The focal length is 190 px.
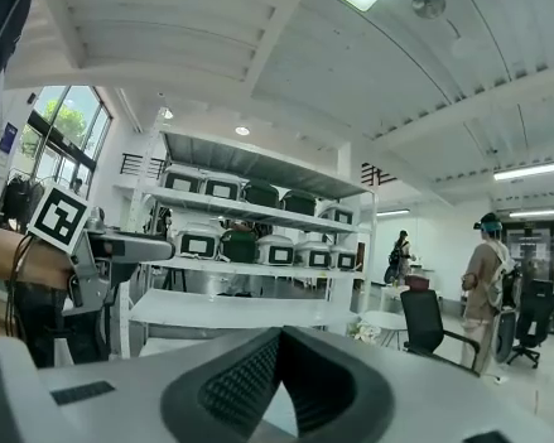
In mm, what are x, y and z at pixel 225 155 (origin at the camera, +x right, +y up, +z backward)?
(-418, 534, -1483)

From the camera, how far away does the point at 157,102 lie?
4.635 meters

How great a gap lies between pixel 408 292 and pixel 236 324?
1228 millimetres

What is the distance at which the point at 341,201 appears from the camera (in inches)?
90.09

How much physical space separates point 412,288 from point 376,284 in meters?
3.362

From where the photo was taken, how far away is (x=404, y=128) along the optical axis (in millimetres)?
2040

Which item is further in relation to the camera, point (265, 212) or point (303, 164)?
point (303, 164)

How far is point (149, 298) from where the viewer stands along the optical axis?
1240mm

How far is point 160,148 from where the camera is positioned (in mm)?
5910

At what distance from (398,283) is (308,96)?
9.073 ft

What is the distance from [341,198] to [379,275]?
13.923ft

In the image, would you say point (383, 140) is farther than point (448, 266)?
No

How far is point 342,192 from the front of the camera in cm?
197.4

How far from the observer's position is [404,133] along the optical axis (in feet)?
6.732

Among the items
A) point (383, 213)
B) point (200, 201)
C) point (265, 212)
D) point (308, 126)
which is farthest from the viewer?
point (383, 213)

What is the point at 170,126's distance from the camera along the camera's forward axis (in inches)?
43.67

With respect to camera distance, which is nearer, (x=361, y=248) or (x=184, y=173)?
(x=184, y=173)

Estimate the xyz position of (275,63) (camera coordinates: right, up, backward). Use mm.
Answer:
(-16, 1534, -1568)

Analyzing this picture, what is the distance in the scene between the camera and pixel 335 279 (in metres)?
2.154

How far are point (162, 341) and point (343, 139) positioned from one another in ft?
10.005

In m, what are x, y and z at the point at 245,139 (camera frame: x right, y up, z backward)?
(-0.926, 2.419, -5.365)

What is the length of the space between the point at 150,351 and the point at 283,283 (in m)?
3.713

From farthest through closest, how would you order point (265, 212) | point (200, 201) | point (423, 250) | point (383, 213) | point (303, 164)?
1. point (383, 213)
2. point (423, 250)
3. point (303, 164)
4. point (265, 212)
5. point (200, 201)
